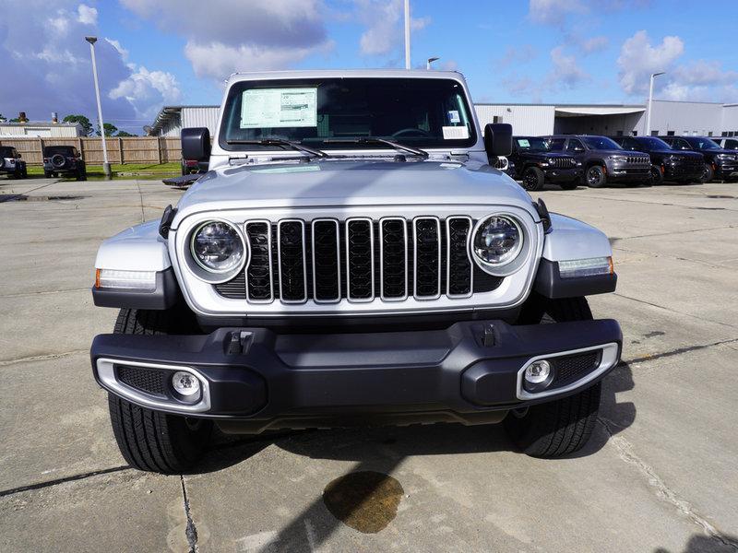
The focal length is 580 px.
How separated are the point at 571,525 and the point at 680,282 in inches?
182

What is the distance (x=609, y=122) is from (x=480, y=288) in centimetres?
5260

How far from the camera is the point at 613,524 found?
2.29 meters

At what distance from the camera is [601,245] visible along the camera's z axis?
238 centimetres

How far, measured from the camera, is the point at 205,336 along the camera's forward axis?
82.7 inches

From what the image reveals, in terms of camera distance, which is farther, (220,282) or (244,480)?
(244,480)

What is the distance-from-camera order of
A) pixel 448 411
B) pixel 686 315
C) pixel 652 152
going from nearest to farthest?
pixel 448 411 < pixel 686 315 < pixel 652 152

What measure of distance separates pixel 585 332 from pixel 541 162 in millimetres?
15687

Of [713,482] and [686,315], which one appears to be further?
[686,315]

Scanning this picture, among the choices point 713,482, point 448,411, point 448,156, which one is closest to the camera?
point 448,411

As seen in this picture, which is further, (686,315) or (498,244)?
(686,315)

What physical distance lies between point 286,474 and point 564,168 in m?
15.8

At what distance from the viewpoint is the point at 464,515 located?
7.73 feet

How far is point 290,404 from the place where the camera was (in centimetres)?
200

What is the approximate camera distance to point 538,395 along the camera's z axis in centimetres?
211

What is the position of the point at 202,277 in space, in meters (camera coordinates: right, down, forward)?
(-0.63, 0.01, 2.18)

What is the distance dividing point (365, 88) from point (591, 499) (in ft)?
8.33

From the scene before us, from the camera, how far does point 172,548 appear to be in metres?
2.20

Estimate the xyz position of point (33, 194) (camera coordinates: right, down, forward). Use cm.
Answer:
(-1072, -261, 1855)

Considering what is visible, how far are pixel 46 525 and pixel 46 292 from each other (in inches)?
163

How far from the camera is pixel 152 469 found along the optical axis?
8.54 ft

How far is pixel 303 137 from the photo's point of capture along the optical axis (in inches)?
132

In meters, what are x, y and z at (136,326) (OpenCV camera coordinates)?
(-0.94, 0.20, 2.34)
